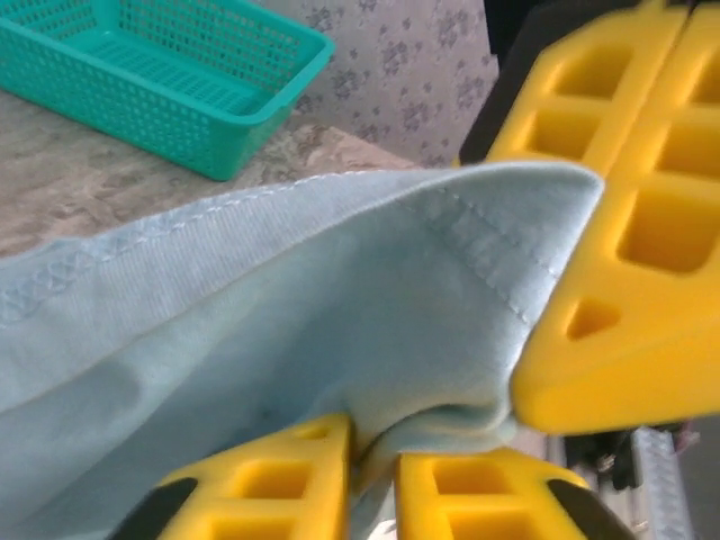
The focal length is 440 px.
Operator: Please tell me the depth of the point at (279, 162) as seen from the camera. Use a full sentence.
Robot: From the look of it, the point at (279, 162) is 54.1 centimeters from the camera.
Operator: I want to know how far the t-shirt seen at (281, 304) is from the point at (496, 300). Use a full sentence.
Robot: The real-world distance between the t-shirt seen at (281, 304) and the point at (496, 300) is approximately 3.7 centimeters.
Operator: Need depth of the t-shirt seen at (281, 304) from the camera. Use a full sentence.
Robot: The z-distance from the camera to the t-shirt seen at (281, 304) is 7.8 centimeters.
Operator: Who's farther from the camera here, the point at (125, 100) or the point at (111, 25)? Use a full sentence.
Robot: Between the point at (125, 100) and the point at (111, 25), the object deeper in the scene is the point at (111, 25).
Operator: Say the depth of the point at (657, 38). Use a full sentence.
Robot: Measured from the camera, the point at (657, 38) is 6.5 centimeters away.
